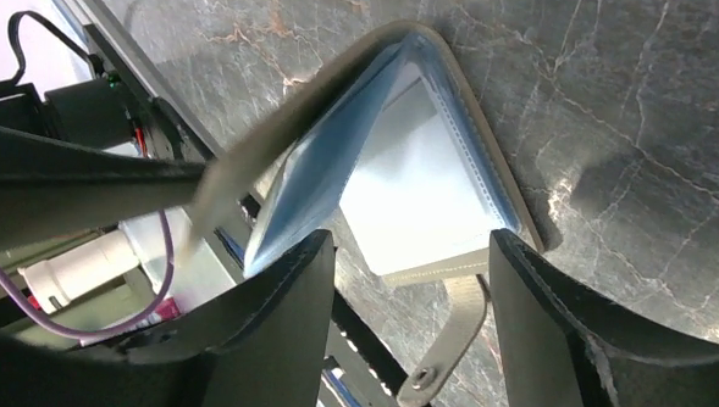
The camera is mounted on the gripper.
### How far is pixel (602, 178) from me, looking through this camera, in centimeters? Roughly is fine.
13

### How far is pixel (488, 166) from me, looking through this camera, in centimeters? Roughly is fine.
16

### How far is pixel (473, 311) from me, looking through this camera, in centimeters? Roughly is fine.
20

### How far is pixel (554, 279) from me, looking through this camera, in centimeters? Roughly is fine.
10

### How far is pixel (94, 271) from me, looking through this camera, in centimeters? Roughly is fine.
99

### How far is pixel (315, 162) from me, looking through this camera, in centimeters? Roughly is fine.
14

